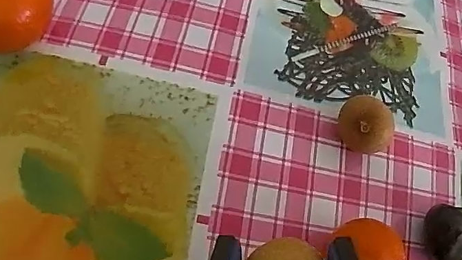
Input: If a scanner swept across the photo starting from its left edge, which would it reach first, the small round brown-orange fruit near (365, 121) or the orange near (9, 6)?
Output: the orange
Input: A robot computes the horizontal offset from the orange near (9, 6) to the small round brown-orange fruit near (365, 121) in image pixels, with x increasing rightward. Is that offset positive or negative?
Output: positive
